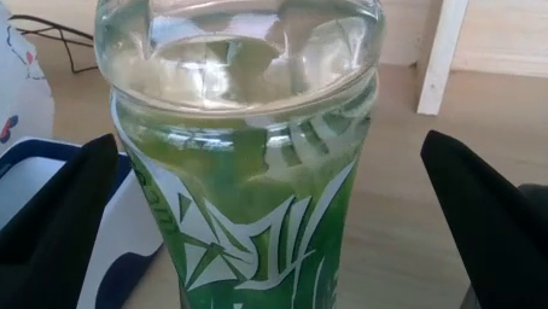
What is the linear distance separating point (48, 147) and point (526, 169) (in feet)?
1.140

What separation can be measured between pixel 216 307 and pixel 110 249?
0.099 m

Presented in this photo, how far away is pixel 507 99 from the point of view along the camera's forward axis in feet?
1.317

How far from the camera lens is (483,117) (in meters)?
0.380

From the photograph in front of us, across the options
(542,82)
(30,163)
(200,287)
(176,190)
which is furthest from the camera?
(542,82)

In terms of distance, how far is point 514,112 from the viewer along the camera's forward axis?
1.257 feet

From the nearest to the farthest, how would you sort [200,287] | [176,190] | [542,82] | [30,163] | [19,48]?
[176,190] → [200,287] → [30,163] → [19,48] → [542,82]

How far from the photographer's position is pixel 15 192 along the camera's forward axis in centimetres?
20.3

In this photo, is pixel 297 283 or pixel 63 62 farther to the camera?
pixel 63 62

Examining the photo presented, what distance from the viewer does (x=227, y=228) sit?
0.095 m

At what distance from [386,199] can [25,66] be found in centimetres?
31.7

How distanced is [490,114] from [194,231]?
0.364 metres

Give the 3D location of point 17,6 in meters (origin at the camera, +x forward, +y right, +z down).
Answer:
(0.575, -0.393, -0.227)

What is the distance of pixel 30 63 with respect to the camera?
329 millimetres

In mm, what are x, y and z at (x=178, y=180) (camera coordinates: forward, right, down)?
(88, -22, 6)

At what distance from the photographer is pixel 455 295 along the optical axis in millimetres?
242

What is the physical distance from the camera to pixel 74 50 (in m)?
0.542

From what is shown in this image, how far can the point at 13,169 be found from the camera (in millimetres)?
216

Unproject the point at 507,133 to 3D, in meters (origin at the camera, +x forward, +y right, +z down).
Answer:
(0.359, 0.203, -0.018)

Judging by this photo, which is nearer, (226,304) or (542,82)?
(226,304)

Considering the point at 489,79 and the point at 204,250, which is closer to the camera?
the point at 204,250

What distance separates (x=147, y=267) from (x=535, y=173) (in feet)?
0.975

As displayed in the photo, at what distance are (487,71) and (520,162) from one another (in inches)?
5.94
